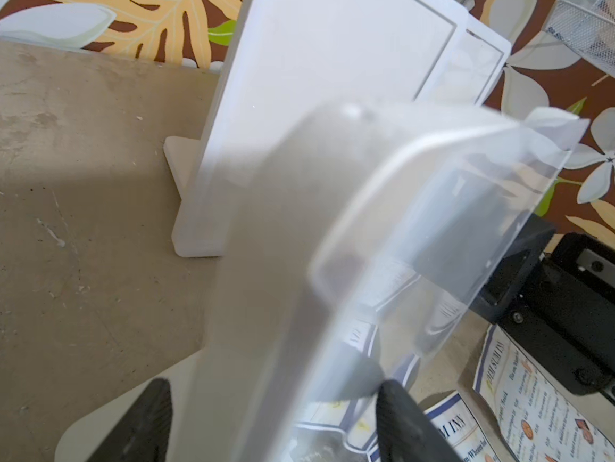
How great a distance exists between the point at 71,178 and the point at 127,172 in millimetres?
43

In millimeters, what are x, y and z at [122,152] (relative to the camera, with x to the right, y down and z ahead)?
(-162, -64, 294)

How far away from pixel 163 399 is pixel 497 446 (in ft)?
1.099

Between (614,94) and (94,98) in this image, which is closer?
(94,98)

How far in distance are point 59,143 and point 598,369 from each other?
0.373 meters

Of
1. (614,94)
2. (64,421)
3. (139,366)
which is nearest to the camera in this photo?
(64,421)

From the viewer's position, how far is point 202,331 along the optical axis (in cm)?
24.1

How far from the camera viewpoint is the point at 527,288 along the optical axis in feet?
0.761

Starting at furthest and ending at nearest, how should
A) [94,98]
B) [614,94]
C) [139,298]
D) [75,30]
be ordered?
[614,94] → [75,30] → [94,98] → [139,298]

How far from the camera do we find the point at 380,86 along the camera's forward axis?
256 mm

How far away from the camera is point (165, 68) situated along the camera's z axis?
411 mm

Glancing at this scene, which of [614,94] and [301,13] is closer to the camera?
[301,13]

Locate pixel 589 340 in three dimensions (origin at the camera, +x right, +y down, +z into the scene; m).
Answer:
(0.147, 0.053, 0.207)

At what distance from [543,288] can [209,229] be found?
21.6cm

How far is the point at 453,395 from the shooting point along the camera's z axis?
0.336 meters

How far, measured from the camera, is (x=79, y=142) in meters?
0.275

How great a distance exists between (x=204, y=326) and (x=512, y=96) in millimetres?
708

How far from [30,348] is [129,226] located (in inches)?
3.83

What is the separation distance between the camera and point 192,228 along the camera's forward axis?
9.92 inches

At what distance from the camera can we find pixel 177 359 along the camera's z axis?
222 millimetres

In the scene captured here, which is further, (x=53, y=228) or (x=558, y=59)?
(x=558, y=59)

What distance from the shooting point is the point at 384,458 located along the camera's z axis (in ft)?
0.319

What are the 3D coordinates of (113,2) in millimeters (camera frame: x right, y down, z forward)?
(-217, -238, 363)
